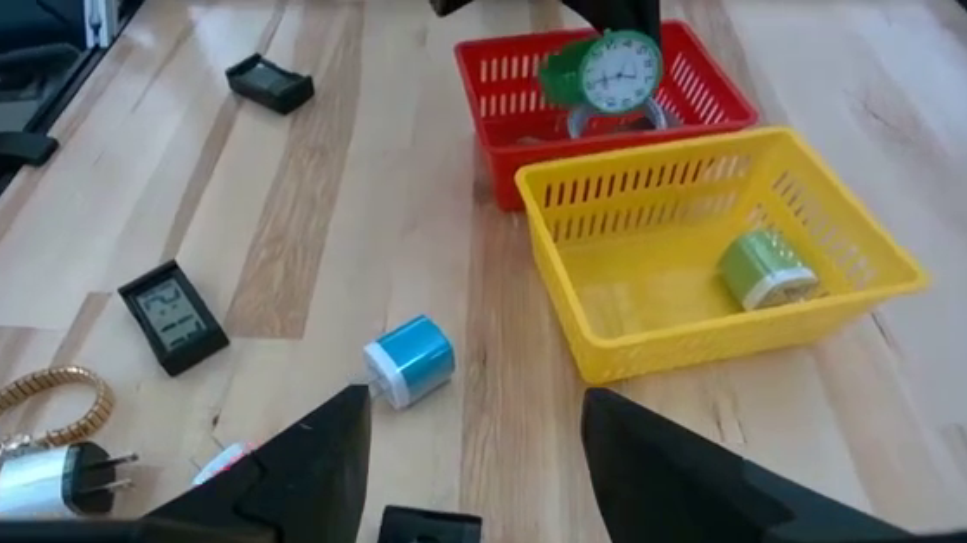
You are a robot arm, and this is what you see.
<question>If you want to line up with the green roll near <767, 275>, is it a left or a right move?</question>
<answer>right</answer>
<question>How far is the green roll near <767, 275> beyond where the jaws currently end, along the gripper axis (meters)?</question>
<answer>about 0.167 meters</answer>
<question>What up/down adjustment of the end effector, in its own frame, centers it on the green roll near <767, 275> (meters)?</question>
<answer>0.023 meters down</answer>
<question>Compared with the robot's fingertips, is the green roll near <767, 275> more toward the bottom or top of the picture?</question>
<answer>top</answer>
